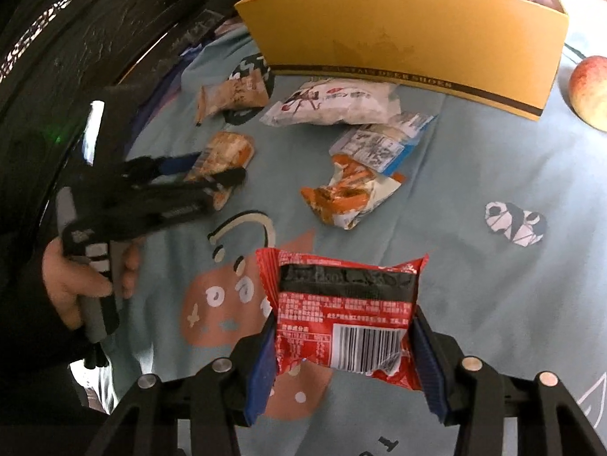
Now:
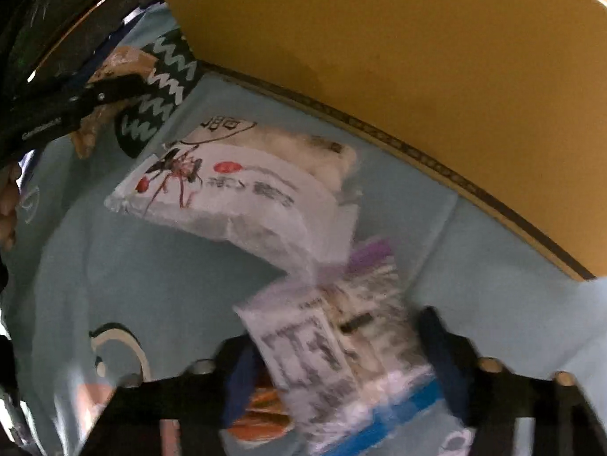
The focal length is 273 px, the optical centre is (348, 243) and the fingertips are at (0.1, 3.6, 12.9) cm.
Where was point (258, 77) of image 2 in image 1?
[321, 65]
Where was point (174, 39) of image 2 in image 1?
[251, 60]
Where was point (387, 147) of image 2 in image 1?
[400, 81]
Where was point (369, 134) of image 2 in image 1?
[390, 77]
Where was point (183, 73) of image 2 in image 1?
[263, 76]
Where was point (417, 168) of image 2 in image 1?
[418, 87]
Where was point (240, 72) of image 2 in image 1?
[307, 66]
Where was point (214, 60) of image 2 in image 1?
[289, 62]
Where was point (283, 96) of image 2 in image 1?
[337, 71]
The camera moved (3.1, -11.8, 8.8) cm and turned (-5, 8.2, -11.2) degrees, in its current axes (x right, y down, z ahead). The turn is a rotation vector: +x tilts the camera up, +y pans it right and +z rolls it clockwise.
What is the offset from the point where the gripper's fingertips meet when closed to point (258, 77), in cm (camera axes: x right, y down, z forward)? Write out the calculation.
Same point in image 1: (321, 65)
Lens distortion: too large to triangulate
Depth ≈ 14.0 cm
Right of the camera ≈ -5.6 cm
Down from the camera ≈ -10.2 cm
From the fingertips = (right, down, depth) - fingertips = (-5.6, -10.2, 14.0) - (0.1, 3.6, 12.9) = (-5.7, -13.8, 1.1) cm
Would closing now pinch that exact spot? no
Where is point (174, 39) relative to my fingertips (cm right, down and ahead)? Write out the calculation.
Same point in image 1: (251, 60)
Lens distortion: too large to triangulate
Depth ≈ 14.0 cm
Right of the camera ≈ -14.2 cm
Down from the camera ≈ -16.6 cm
From the fingertips = (right, down, depth) - fingertips = (-14.2, -16.6, 14.0) - (0.1, 3.6, 12.9) = (-14.3, -20.2, 1.1) cm
Would closing now pinch that exact spot? no
